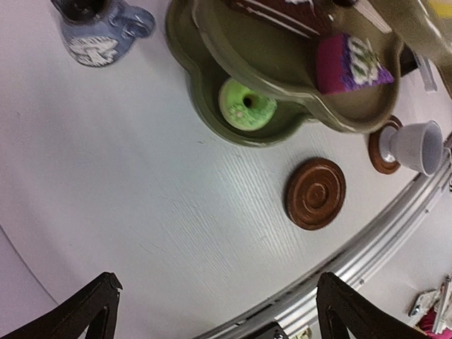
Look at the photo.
Carrying the green doughnut cake to the coaster at (316, 185) means a horizontal move to the right in the frame.
best vertical move in the frame to get away from the green doughnut cake: down
Sliding the coaster at (316, 185) over to the green doughnut cake would move it in the image in this vertical direction: up.
